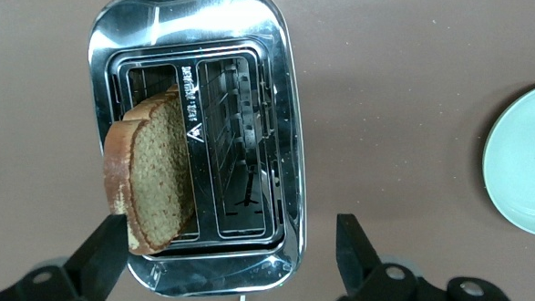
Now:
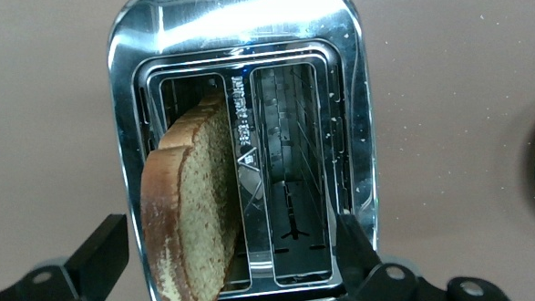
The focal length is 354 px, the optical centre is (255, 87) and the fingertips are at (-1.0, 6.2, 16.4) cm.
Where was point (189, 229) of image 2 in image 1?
[142, 181]
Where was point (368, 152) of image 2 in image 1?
[291, 130]
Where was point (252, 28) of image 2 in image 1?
[197, 29]
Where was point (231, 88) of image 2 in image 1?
[181, 75]
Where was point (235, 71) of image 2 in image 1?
[185, 62]
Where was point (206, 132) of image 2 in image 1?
[165, 111]
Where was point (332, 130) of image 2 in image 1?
[262, 112]
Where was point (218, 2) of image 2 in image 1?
[170, 8]
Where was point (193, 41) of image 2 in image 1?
[152, 38]
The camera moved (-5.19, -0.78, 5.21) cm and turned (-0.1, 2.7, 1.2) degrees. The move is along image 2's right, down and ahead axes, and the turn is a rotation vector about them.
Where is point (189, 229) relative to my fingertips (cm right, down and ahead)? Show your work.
In image 1: (142, 181)
Lens distortion: small
Corrected for the turn = (142, 181) rotated by (0.1, -2.7, -1.2) degrees = (125, 184)
Shift in x = 125 - 189 = -64 px
Pixels from centre = 125 - 255 = -130 px
Depth = (focal length * move right - pixels from centre * move ahead) / shift = (354 * (-5.19) - (-130) * 5.21) / (-64) = (-1837.26 - (-677.3)) / (-64) = -1159.96 / (-64) = 18.1 cm
Right of the camera = (x - centre x) * depth / focal length = (189 - 255) * 18.1 / 354 = -3.4 cm
Down from the camera = (y - centre y) * depth / focal length = (229 - 87) * 18.1 / 354 = 7.3 cm
From the fingertips = (right, down, depth) - fingertips = (-3.4, 7.3, 18.1) - (-1.0, 6.2, 16.4) = (-2.4, 1.1, 1.7) cm
If I closed now, would that point be between the fingertips? no
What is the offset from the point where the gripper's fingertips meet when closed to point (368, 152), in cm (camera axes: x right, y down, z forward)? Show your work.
In image 1: (291, 130)
Lens distortion: small
Corrected for the turn = (291, 130) rotated by (0.1, -2.7, -1.2) degrees = (275, 129)
Shift in x = 275 - 368 = -93 px
Pixels from centre = 275 - 255 = 20 px
Depth = (focal length * move right - pixels from centre * move ahead) / shift = (354 * (-5.19) - 20 * 5.21) / (-93) = (-1837.26 - 104.2) / (-93) = -1941.46 / (-93) = 20.9 cm
Right of the camera = (x - centre x) * depth / focal length = (368 - 255) * 20.9 / 354 = 6.7 cm
Down from the camera = (y - centre y) * depth / focal length = (152 - 87) * 20.9 / 354 = 3.8 cm
From the fingertips = (right, down, depth) - fingertips = (6.7, 3.8, 20.9) - (-1.0, 6.2, 16.4) = (7.7, -2.4, 4.5) cm
If I closed now, would that point be between the fingertips? no
